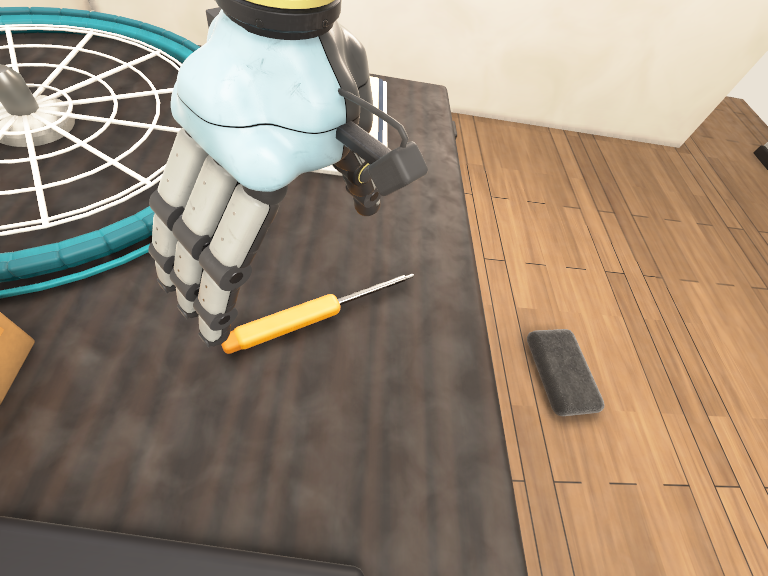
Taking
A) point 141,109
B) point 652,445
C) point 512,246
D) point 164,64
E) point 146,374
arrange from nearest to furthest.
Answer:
point 146,374 → point 141,109 → point 164,64 → point 652,445 → point 512,246

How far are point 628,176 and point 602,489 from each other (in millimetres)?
1657

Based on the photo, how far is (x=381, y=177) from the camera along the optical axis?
202 millimetres

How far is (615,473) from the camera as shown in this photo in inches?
47.57

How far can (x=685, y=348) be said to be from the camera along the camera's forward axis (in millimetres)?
1526

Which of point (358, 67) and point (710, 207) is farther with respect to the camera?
point (710, 207)

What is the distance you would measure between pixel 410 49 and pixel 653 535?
211.5 cm

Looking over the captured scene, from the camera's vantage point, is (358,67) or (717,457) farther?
(717,457)

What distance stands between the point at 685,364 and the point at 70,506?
5.917ft

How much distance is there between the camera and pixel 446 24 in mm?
1832

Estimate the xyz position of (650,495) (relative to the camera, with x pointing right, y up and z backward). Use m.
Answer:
(0.796, -0.620, -1.188)

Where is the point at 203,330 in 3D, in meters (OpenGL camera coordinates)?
(-0.128, -0.030, -0.283)

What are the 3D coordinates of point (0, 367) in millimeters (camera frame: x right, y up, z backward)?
(-370, -77, -384)

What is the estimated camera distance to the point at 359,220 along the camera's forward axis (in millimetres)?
608

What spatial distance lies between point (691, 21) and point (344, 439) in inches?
96.23

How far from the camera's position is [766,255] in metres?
1.934

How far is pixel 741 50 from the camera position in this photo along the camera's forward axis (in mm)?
1927

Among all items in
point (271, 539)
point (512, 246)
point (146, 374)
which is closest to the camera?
point (271, 539)

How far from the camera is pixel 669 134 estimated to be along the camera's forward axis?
2.307 metres

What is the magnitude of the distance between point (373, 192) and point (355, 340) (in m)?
0.202

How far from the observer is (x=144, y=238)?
1.703ft

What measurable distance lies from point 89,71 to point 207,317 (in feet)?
2.351
